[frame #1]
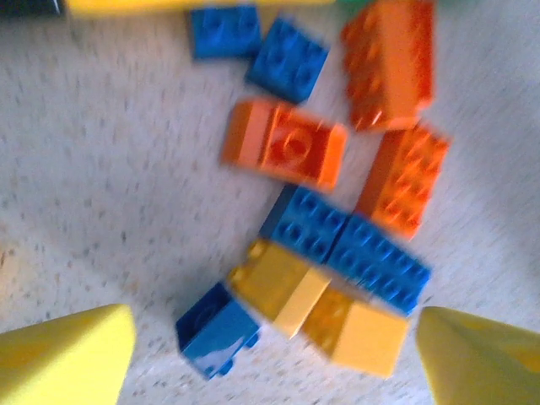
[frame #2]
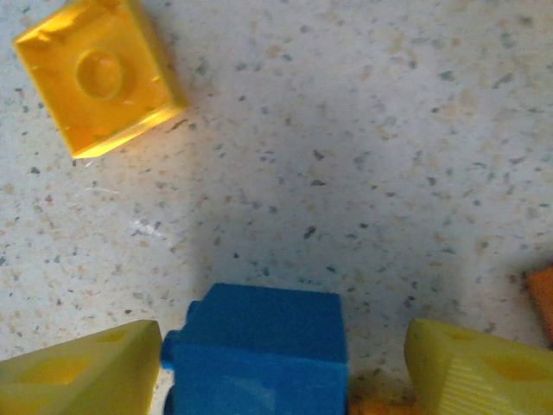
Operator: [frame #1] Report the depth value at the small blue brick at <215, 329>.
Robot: 138 millimetres
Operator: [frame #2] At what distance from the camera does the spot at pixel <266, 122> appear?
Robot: 92 millimetres
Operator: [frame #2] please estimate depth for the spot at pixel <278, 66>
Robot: 89 millimetres
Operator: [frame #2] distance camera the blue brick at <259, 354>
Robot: 72 millimetres
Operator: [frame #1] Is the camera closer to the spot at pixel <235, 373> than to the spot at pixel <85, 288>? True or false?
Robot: False
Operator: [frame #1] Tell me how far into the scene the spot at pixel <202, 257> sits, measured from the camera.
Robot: 167 millimetres
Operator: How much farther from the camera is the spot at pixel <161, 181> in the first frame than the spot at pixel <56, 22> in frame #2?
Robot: 79 millimetres
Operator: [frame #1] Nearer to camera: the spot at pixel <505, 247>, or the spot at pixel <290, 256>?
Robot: The spot at pixel <290, 256>
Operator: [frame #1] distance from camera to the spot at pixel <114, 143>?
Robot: 152 millimetres
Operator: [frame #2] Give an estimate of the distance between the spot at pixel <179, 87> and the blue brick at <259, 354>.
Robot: 70 millimetres
